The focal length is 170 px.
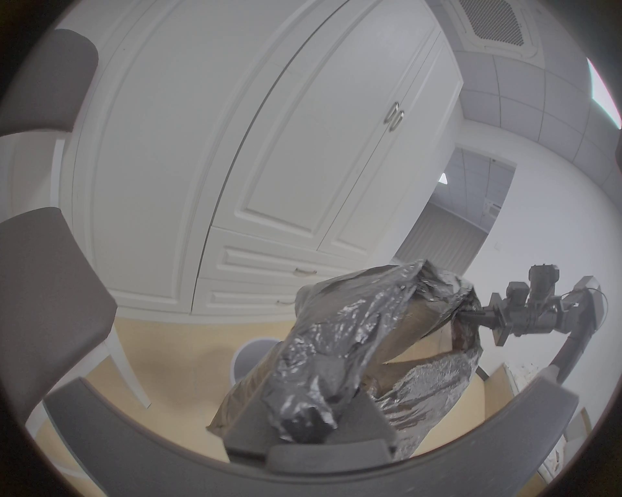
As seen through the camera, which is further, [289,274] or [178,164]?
[289,274]

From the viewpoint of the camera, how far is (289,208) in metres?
0.506

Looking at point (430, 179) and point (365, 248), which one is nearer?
point (365, 248)

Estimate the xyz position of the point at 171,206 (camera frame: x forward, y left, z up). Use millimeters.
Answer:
(330, 338, 104)

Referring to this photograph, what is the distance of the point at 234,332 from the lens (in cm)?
64.0

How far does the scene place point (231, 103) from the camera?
0.275 m

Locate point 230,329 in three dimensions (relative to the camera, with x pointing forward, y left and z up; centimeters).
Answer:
(64.1, 34.5, -34.9)

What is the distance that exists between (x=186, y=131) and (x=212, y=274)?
406 mm

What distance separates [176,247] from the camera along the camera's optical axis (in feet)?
1.267

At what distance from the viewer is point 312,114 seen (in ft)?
1.221

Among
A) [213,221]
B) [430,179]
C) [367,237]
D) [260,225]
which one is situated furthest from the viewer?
[430,179]

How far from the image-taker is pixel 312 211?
21.84 inches

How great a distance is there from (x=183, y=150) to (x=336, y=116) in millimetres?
411

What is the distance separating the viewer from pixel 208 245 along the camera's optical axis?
1.422ft

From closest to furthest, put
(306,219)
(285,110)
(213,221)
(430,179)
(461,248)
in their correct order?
(285,110), (213,221), (306,219), (430,179), (461,248)

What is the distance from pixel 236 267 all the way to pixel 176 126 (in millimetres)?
428

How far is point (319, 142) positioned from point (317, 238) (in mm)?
334

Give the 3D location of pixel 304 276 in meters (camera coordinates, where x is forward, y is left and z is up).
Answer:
(0.709, 0.027, -0.114)

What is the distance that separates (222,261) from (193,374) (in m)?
0.402

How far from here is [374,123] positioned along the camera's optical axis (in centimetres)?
46.9

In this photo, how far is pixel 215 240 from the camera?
1.437ft

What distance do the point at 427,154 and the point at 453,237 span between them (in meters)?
5.986

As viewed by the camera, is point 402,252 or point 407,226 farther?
point 402,252
